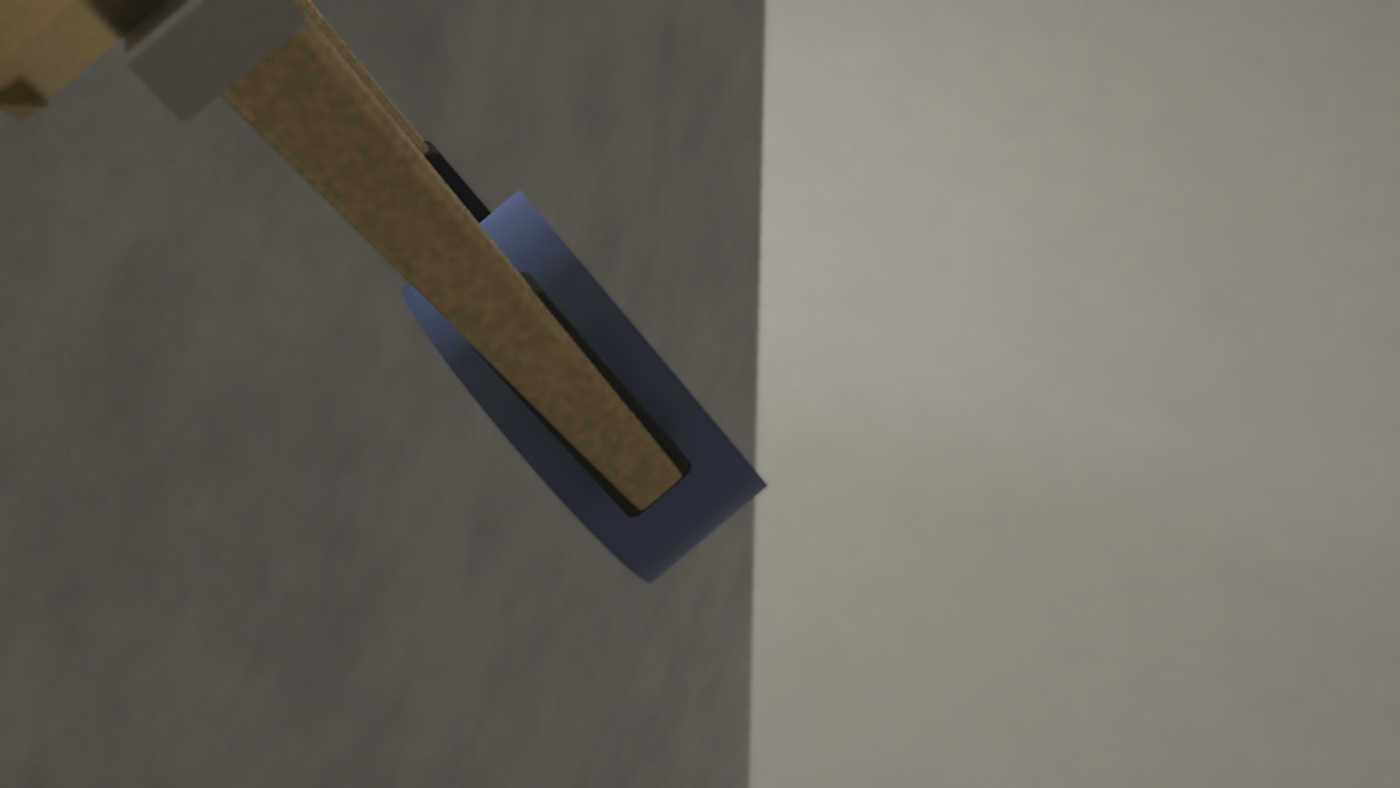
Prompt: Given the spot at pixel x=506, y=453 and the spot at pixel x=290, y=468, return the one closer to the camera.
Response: the spot at pixel x=290, y=468

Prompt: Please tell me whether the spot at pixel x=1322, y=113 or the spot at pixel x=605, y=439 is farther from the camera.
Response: the spot at pixel x=1322, y=113

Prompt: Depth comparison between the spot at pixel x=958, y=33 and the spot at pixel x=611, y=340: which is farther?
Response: the spot at pixel x=958, y=33

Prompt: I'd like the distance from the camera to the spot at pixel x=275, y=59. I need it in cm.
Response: roughly 13 centimetres

